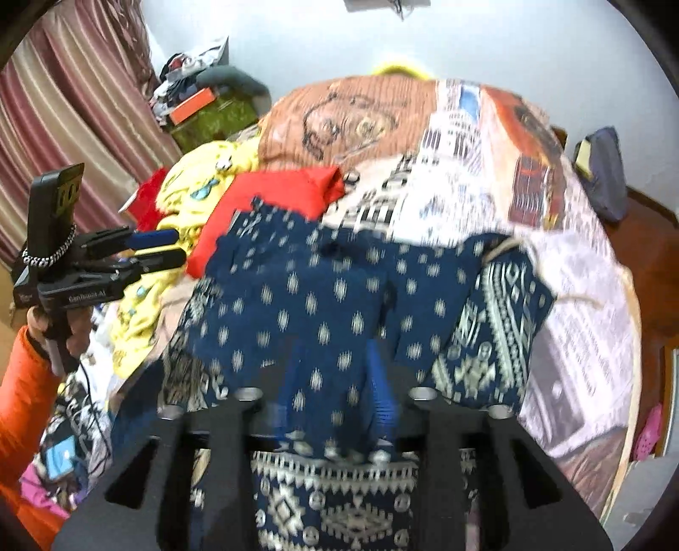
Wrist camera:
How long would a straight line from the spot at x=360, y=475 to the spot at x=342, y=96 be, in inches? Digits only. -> 28.4
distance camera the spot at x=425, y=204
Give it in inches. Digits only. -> 12.3
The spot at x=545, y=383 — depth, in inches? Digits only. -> 6.5
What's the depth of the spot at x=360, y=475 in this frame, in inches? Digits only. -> 6.0
